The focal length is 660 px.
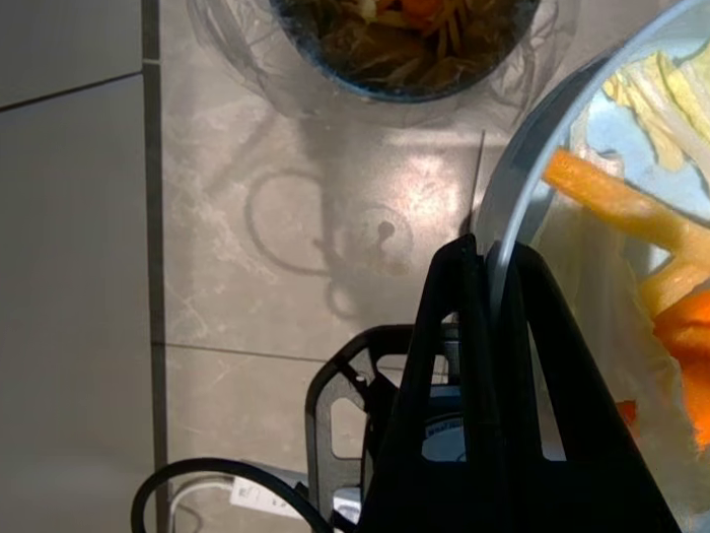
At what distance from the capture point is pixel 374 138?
779 millimetres

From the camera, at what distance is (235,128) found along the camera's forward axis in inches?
30.61

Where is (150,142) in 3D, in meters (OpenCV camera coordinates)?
(-0.229, -0.140, 0.789)

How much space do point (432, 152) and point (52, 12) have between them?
1.363ft

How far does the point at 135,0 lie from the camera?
2.059ft

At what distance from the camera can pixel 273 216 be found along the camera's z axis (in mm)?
818

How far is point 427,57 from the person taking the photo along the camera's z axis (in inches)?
22.52

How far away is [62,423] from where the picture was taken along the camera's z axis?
0.581 meters

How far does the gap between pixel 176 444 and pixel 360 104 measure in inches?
26.04

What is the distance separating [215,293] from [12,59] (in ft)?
1.479

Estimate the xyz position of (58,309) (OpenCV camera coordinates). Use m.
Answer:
(-0.231, 0.034, 0.549)

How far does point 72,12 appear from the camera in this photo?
517mm

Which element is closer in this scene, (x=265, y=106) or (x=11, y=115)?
(x=11, y=115)

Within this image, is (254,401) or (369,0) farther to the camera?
(254,401)

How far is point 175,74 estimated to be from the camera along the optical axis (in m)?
0.758

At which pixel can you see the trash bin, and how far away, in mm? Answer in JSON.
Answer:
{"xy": [403, 9], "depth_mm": 632}

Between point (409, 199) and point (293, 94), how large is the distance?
345 mm

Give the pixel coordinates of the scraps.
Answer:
[708, 253]

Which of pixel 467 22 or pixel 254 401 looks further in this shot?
pixel 254 401
